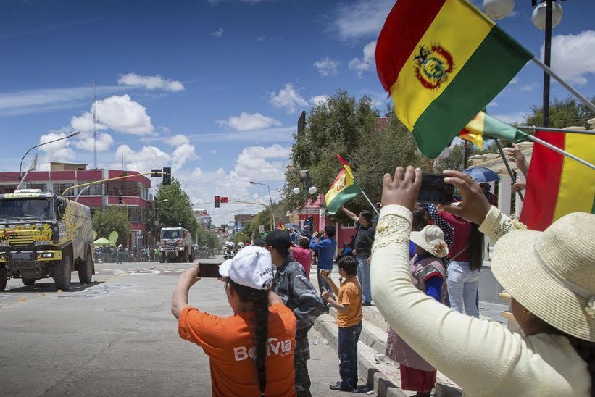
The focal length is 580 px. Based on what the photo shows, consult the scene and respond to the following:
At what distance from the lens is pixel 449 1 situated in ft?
13.4

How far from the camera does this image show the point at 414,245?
5641 mm

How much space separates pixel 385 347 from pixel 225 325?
577 centimetres

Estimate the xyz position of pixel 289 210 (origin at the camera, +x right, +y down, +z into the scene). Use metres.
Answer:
(-0.53, 0.79, 38.63)

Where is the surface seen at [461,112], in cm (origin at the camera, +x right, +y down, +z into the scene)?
(116, -61, 414)

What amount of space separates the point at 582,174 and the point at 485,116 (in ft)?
2.83

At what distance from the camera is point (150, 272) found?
2711cm

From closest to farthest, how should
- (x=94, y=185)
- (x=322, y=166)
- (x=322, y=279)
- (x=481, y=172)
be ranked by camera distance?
(x=481, y=172) < (x=322, y=279) < (x=322, y=166) < (x=94, y=185)

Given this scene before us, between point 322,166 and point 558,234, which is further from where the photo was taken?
point 322,166

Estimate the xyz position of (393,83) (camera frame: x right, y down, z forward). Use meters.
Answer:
(0.73, -0.88, 4.49)

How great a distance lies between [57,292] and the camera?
17.5 meters

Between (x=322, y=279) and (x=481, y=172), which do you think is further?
(x=322, y=279)

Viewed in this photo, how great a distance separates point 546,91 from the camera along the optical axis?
24.8 ft

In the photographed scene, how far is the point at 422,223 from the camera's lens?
636cm

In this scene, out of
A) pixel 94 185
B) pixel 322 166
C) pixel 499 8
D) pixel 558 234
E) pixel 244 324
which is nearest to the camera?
pixel 558 234

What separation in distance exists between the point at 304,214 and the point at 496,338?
50.6 metres

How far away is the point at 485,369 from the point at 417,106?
3.04 meters

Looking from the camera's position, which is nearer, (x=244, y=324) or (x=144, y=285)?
(x=244, y=324)

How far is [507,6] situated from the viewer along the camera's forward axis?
747 centimetres

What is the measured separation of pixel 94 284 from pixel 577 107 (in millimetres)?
32979

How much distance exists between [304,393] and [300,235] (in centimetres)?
1216

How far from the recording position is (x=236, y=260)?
2.84m

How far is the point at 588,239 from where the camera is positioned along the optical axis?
1.55m
